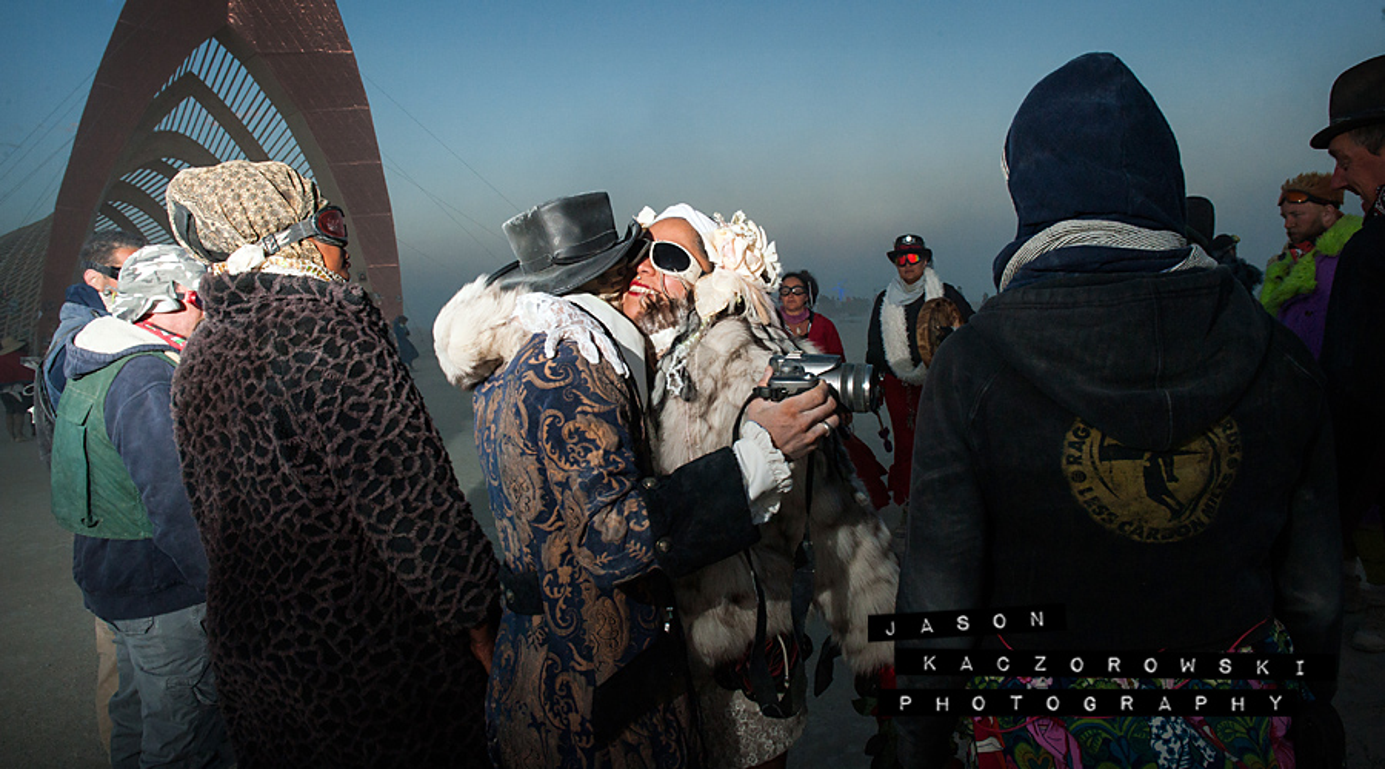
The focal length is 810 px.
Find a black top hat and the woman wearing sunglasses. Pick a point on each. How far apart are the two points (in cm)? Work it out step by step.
Black top hat: at (565, 243), depth ≈ 146.4 cm
Woman wearing sunglasses: at (904, 346), depth ≈ 400.4 cm
Difference in the image plane ≈ 127.3 cm
Depth difference = 400.4 - 146.4 = 254.0 cm
Distance = sqrt(difference in the image plane^2 + depth difference^2) = sqrt(127.3^2 + 254.0^2) = 284.1 cm
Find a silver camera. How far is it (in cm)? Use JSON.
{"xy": [824, 369], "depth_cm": 128.0}
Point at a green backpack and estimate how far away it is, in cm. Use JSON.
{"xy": [94, 463], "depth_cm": 184.3}
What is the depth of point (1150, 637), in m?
1.060
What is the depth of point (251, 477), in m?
1.305
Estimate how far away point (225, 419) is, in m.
1.326
